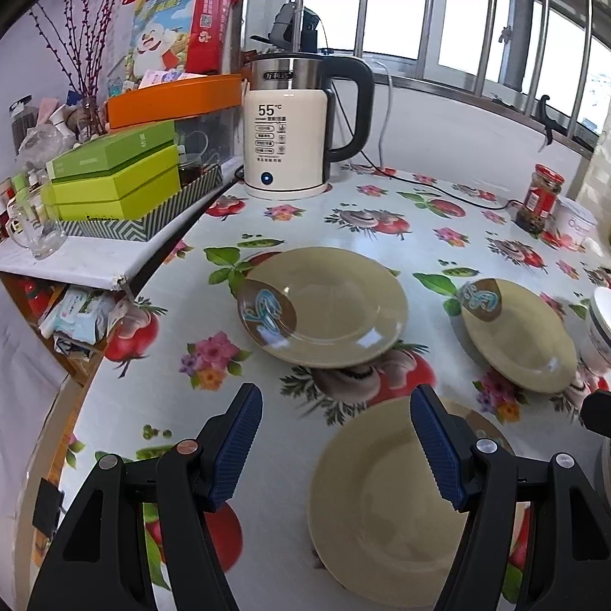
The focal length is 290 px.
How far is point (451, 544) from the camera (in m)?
0.131
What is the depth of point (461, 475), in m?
0.066
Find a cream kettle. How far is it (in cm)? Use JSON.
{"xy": [289, 98], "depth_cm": 31.3}
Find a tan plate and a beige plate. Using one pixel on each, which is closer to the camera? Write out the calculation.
Tan plate: at (326, 308), depth ~ 26.0 cm
Beige plate: at (383, 531), depth ~ 14.0 cm
Depths: 14.0 < 26.0
Closer to the camera: beige plate
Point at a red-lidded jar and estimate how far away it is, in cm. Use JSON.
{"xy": [545, 187], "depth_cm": 38.5}
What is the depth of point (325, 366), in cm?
20.3
